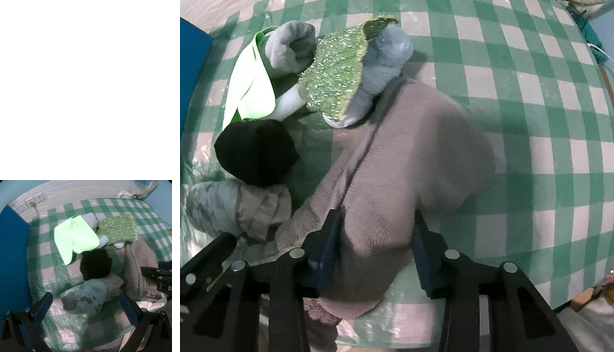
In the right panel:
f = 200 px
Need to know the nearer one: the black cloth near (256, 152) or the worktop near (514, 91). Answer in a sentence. Of the two, the black cloth near (256, 152) and the worktop near (514, 91), the one nearest the camera is the black cloth.
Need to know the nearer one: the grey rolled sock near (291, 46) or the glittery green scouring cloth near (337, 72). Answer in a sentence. Of the two, the grey rolled sock near (291, 46) and the glittery green scouring cloth near (337, 72), the one nearest the camera is the glittery green scouring cloth.
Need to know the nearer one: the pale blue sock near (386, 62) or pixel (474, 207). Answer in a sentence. Of the two, the pale blue sock near (386, 62) and pixel (474, 207), the one nearest the camera is the pale blue sock near (386, 62).
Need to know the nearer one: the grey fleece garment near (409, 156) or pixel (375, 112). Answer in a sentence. Of the two, the grey fleece garment near (409, 156) and pixel (375, 112), the one nearest the camera is the grey fleece garment near (409, 156).
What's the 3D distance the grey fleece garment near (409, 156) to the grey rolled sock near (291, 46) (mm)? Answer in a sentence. distance from the grey fleece garment near (409, 156) to the grey rolled sock near (291, 46) is roughly 136 mm
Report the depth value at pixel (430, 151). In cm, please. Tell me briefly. The depth of pixel (430, 151) is 11.9 cm.
